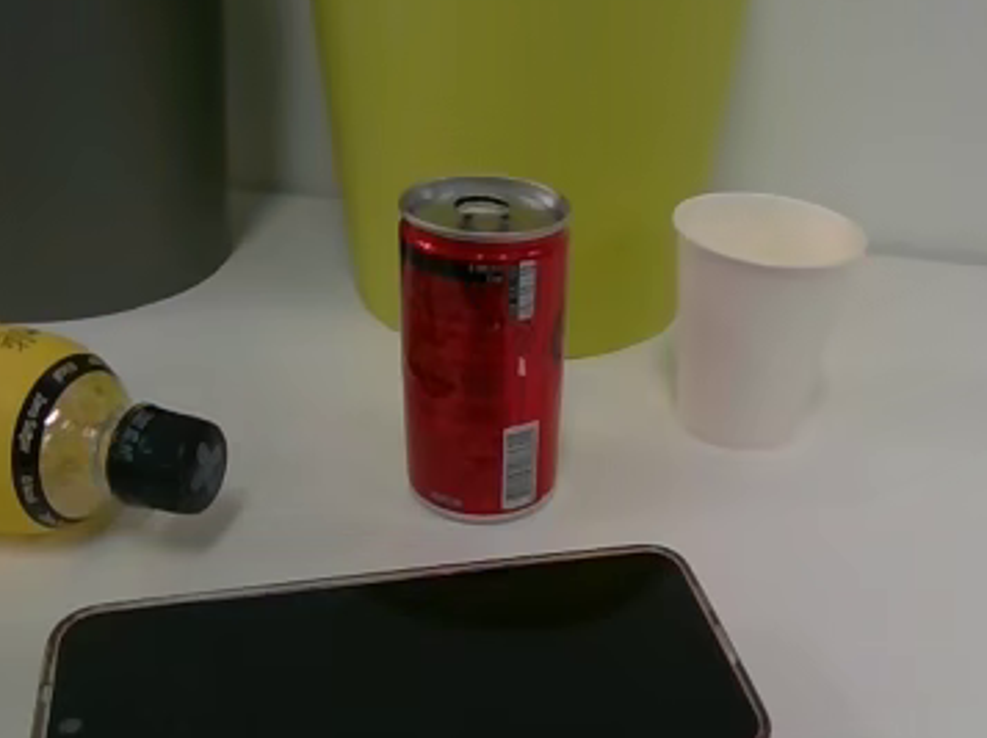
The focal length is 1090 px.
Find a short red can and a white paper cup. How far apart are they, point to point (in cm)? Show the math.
Short red can: at (482, 283), depth ≈ 32.0 cm
White paper cup: at (758, 299), depth ≈ 38.3 cm
Offset in the image plane ≈ 8.9 cm
Depth offset = 38.3 − 32.0 = 6.3 cm
Distance = √(offset in the image plane² + depth offset²) = √(8.9² + 6.3²) = 10.9 cm
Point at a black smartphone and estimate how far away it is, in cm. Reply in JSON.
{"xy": [308, 717], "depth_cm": 25.1}
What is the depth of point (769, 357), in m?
0.400
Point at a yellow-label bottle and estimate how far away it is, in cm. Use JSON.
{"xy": [48, 429], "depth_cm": 31.7}
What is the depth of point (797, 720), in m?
0.313
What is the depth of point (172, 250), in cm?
48.1
